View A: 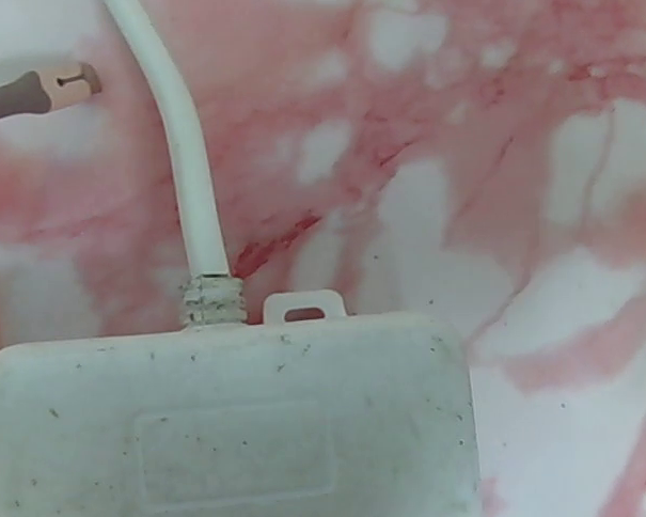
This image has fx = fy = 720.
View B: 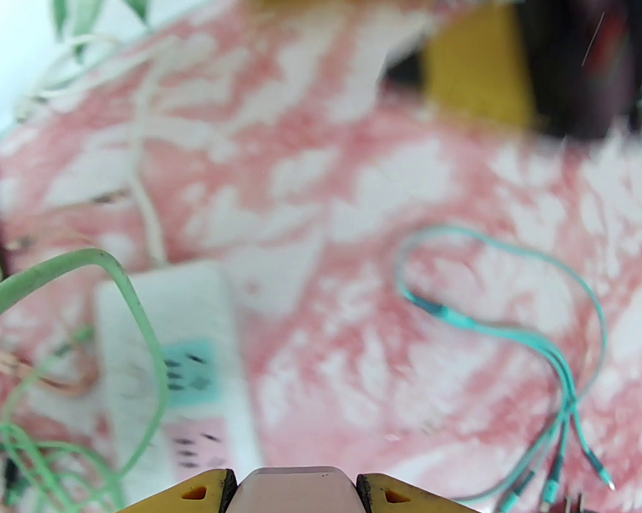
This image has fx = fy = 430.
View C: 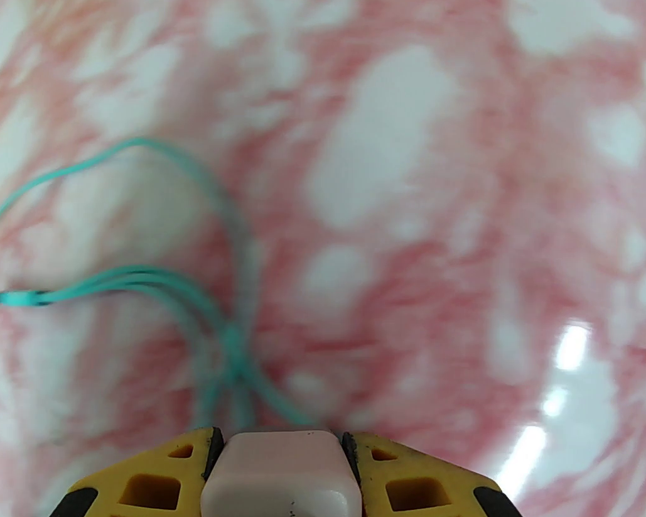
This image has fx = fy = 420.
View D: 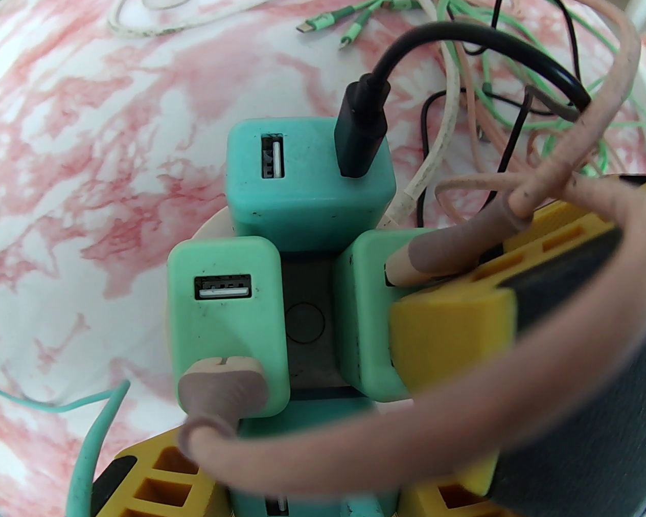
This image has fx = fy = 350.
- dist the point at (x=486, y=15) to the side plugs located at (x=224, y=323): 257 mm
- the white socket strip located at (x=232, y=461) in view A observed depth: 103 mm
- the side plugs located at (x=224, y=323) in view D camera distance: 71 mm
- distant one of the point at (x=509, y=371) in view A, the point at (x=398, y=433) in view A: the point at (x=509, y=371) in view A
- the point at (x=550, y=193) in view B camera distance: 293 mm
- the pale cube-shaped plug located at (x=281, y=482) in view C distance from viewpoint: 59 mm
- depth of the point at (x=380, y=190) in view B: 284 mm
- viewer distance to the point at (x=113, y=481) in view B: 207 mm
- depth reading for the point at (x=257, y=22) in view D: 160 mm
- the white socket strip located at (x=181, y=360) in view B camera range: 209 mm
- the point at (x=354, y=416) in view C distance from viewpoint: 138 mm
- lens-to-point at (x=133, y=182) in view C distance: 169 mm
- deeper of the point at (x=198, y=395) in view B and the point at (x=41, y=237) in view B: the point at (x=41, y=237) in view B
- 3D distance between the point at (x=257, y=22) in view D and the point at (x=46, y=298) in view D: 194 mm
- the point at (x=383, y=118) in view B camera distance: 307 mm
